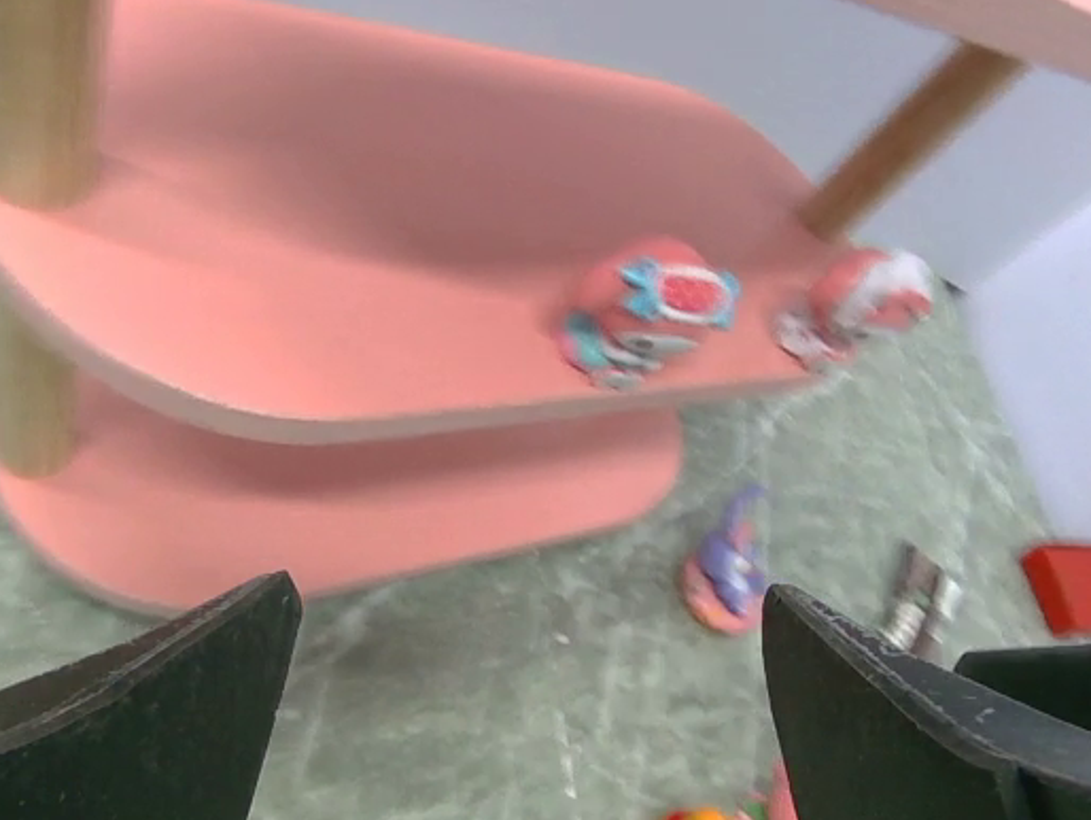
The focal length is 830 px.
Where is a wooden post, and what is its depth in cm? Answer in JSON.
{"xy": [973, 77], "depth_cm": 34.8}
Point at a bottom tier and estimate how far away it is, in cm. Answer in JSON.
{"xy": [166, 513], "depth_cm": 37.2}
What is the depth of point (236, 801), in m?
0.125
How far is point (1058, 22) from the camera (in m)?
0.195
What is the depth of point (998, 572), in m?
0.736
